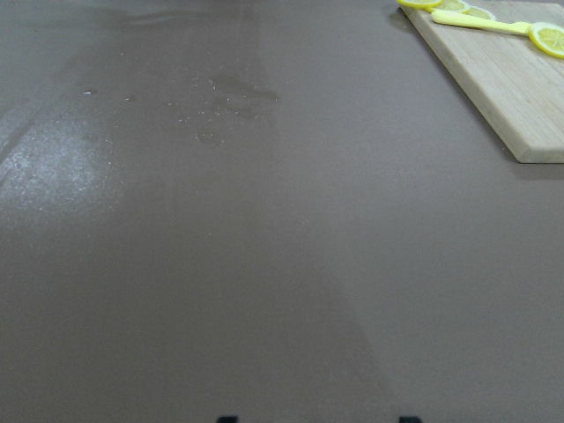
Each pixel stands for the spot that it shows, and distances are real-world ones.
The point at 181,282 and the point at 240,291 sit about 3.4cm from each other.
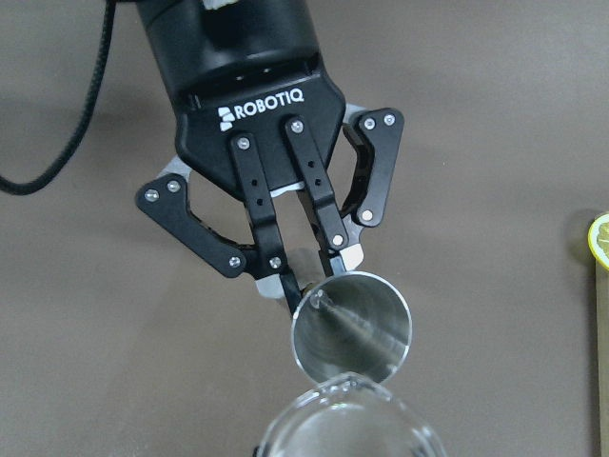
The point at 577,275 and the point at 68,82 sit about 49.3cm from each other.
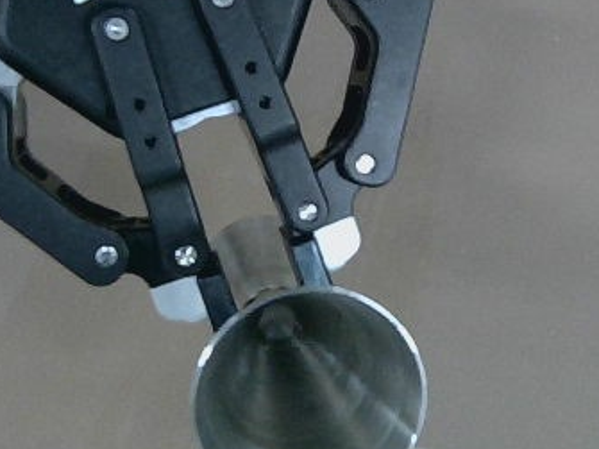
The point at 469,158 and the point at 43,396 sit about 21.4cm from each other.
